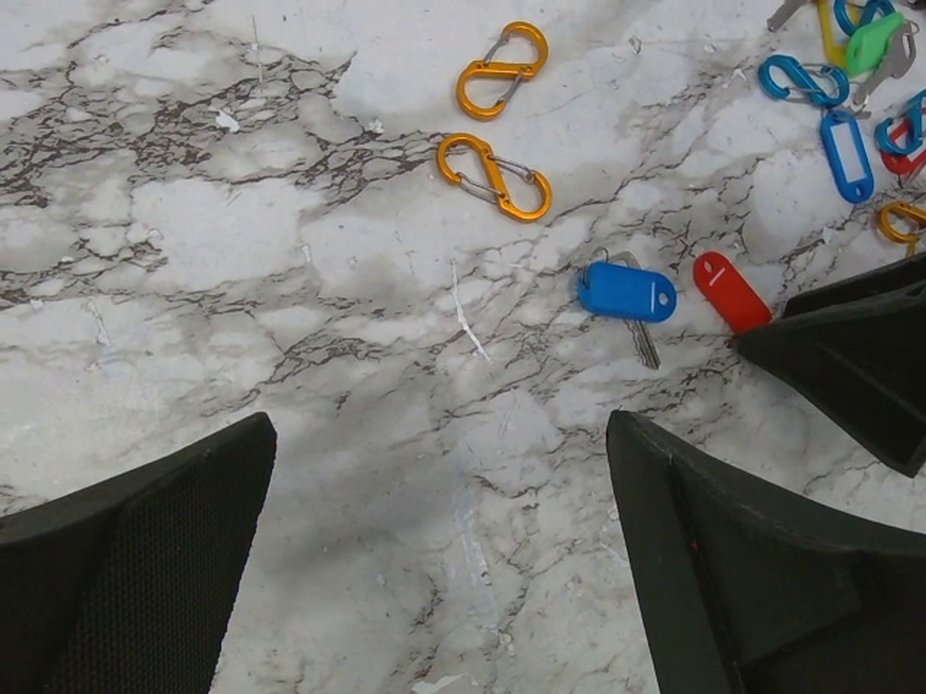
Loading items starting from the right side of the image, is the green tag at column 876, row 41 loaded before or after the red tag at column 731, row 289? Return JSON.
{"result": "before"}
Pulling the red tag at column 731, row 289 toward the side edge of the photo it's closest to: left or right? Return JSON.
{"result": "right"}
Of the right or left border of the picture, which does the green tag at column 876, row 41 sit away from? Return JSON.
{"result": "left"}
